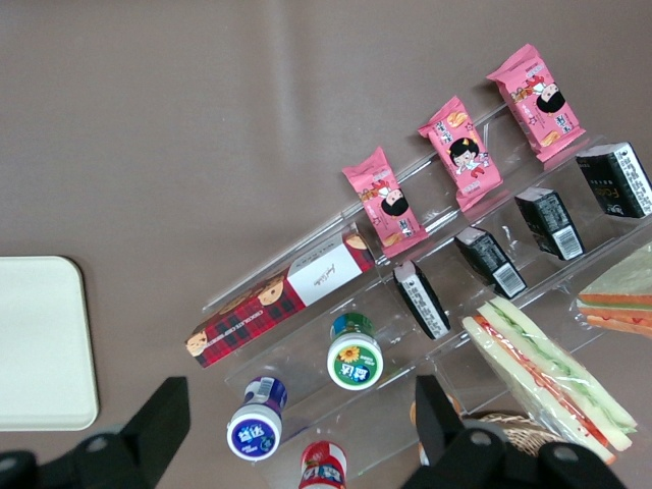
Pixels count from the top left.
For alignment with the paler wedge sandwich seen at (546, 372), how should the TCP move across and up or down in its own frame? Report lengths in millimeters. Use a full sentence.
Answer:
The sideways and vertical offset from the gripper's axis to the paler wedge sandwich seen at (546, 372) is 196mm right and 80mm down.
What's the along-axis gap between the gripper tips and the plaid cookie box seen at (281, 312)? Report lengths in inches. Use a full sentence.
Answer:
Along the tool axis, the plaid cookie box seen at (281, 312) sits beyond the tool tip by 11.0in.
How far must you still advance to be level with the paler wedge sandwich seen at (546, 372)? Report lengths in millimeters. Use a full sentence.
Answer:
The along-axis distance from the fingertips to the paler wedge sandwich seen at (546, 372) works out to 175mm.
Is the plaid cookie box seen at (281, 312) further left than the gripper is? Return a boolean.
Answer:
True
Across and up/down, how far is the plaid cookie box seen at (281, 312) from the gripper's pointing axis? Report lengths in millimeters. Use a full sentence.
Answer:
Aligning the claw with the plaid cookie box seen at (281, 312) in gripper coordinates takes 46mm left and 58mm down.
